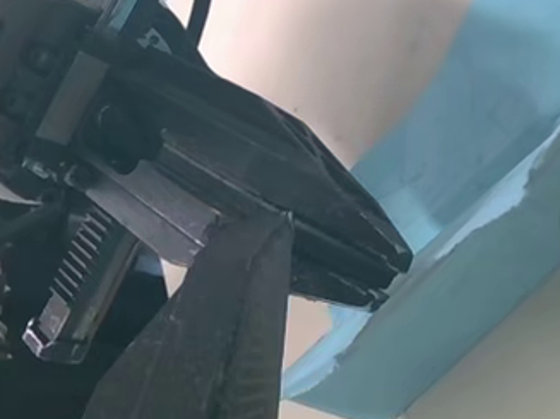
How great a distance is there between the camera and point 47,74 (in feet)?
0.44

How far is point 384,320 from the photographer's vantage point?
0.417ft

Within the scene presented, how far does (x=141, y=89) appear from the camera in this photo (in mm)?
132

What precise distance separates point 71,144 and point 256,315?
80 millimetres

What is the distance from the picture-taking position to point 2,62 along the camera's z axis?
13.8 centimetres

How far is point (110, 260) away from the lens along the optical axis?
0.539 feet

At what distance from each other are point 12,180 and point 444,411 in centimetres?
10.7

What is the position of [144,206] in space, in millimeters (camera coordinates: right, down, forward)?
(-24, -1, 128)

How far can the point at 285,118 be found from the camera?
0.12 m

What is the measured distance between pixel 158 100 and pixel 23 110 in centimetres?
2.8

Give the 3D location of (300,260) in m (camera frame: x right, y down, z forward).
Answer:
(0.004, 0.008, 0.110)

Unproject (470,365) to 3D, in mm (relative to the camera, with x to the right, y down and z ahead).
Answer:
(43, 35, 149)

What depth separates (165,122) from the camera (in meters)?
0.13

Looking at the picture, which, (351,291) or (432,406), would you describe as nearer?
(351,291)

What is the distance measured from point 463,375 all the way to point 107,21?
10.7 cm

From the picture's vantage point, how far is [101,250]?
0.16m

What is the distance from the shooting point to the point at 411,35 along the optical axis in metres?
0.21

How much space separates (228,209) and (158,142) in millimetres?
23

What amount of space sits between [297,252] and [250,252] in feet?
0.11

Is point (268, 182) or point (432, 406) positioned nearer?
point (268, 182)
